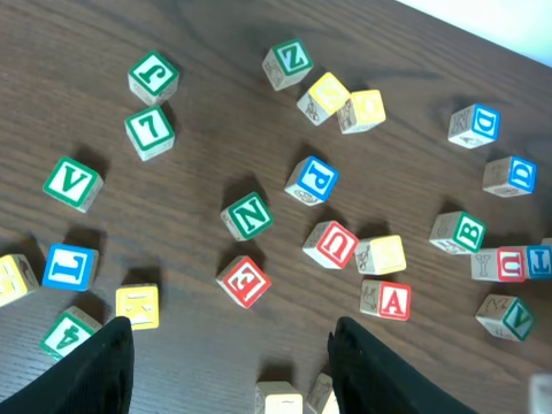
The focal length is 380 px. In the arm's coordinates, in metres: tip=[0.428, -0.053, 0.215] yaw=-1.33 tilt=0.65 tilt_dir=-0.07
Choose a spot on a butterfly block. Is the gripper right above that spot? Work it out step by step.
Butterfly block: at (504, 315)
Where the gripper would land: (167, 288)
Offset right in the image ~ 0.301 m
Offset up in the image ~ -0.023 m
Image right, in the arm's axes = (cos(yaw), sin(yaw)) = (cos(-1.33), sin(-1.33)) = (0.238, -0.971)
Image up, in the arm's axes = (-sin(yaw), cos(yaw)) = (0.971, 0.238)
Move = offset right * image right + offset up * image up = 0.301 * (0.238, -0.971) + (-0.023) * (0.971, 0.238) = (0.049, -0.298) m
New position = tip + move = (0.428, -0.053) + (0.049, -0.298) = (0.477, -0.351) m
Length of the move = sqrt(0.049**2 + (-0.298)**2) = 0.302 m
Lined up (within 0.02 m)? 0.302 >= 0.02, so no
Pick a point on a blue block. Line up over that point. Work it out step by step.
Blue block: at (71, 260)
Where the gripper would land: (167, 288)
Offset right in the image ~ -0.071 m
Offset up in the image ~ 0.023 m
Image right, in the arm's axes = (cos(yaw), sin(yaw)) = (cos(-1.33), sin(-1.33)) = (0.238, -0.971)
Image up, in the arm's axes = (-sin(yaw), cos(yaw)) = (0.971, 0.238)
Move = offset right * image right + offset up * image up = -0.071 * (0.238, -0.971) + 0.023 * (0.971, 0.238) = (0.005, 0.074) m
New position = tip + move = (0.428, -0.053) + (0.005, 0.074) = (0.433, 0.021) m
Length of the move = sqrt(0.005**2 + 0.074**2) = 0.074 m
Lined up before the move (within 0.02 m)? 0.074 >= 0.02, so no
